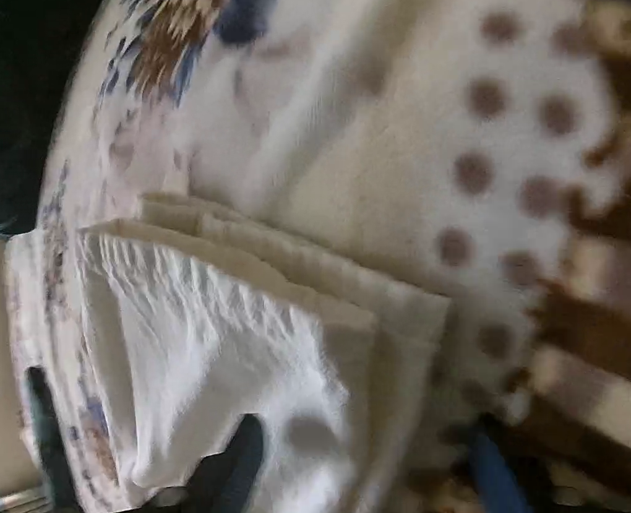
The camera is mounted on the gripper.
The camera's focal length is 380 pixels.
Input: How much farther away does pixel 446,181 sit than pixel 206,503 (centimeters)? Number only.
Output: 2.3
Input: Which is the more faraway one, pixel 257,183 or pixel 492,379?
Output: pixel 257,183
Input: distance from camera to pixel 526,278 (centimeters)? Number only.
Output: 7.6
Input: I'd like the distance from the camera to pixel 285,453. Measure in centimeters. Number only.
Output: 10.9
Input: Estimate how far pixel 285,453 lies from pixel 492,379 in the physical scene. Measure in centimeters. Number only.
Output: 6.9
Input: i need the depth for pixel 335,440
Measure in centimeters. Number only.
Output: 9.7
Input: how far is pixel 206,503 from pixel 526,278 in real life
Measure in centimeters. Number only.
Output: 8.7
Input: I'd like to know the distance between pixel 335,440 and pixel 446,181. Measure in centimeters. Number only.
Output: 7.5
